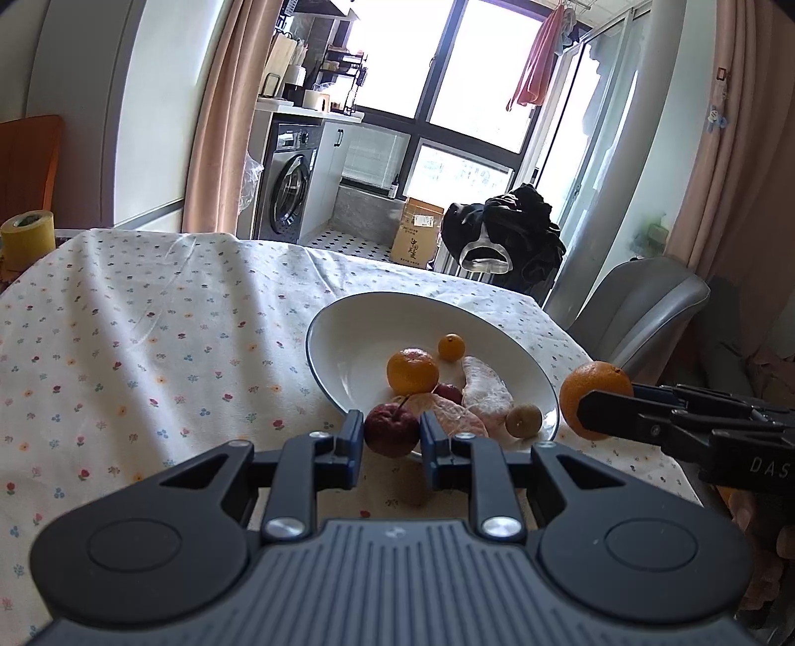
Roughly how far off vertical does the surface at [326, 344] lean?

Approx. 49 degrees.

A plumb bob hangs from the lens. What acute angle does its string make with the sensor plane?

Approx. 29 degrees.

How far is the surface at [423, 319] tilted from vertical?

Approx. 51 degrees.

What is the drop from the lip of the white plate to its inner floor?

Approx. 3.1 centimetres.

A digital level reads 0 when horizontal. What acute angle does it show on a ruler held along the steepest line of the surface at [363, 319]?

Approx. 38 degrees.

